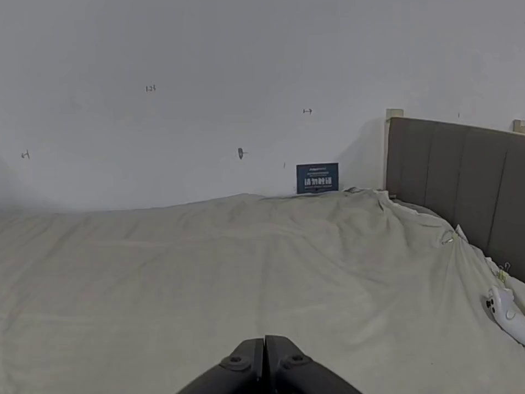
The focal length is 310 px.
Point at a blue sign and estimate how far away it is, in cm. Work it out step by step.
Position in the image: (311, 176)
Opposite edges: (296, 179), (338, 177)
Span in pixels = √((338 − 296)² + (179 − 177)²) = 42 px
Physical span ≈ 17.5 cm
Distance from the camera = focal length × physical span / span in pixels = 310 × 17.5 / 42 = 129.2 cm
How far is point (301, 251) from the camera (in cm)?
72.3
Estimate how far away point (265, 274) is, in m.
0.642
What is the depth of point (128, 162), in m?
1.165
